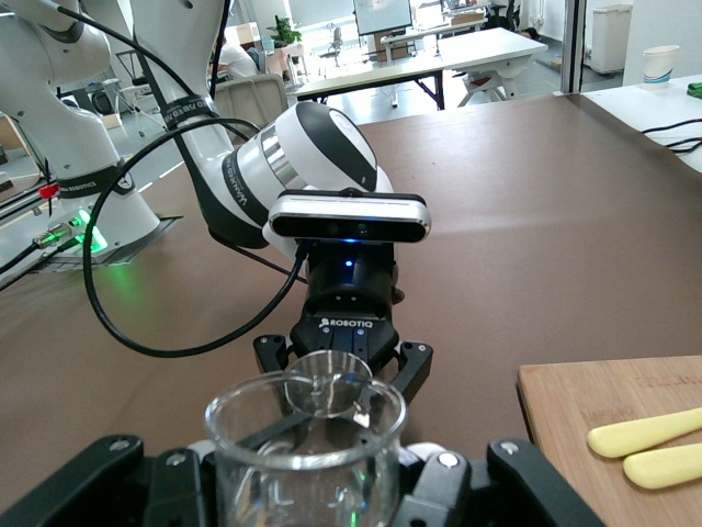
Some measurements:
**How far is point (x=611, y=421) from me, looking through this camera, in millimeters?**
Roughly 302 millimeters

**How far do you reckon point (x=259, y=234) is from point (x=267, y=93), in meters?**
Roughly 2.133 meters

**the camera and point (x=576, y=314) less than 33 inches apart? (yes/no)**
Yes

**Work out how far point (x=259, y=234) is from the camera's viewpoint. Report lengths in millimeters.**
Roughly 366 millimeters

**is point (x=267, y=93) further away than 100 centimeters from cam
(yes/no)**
Yes

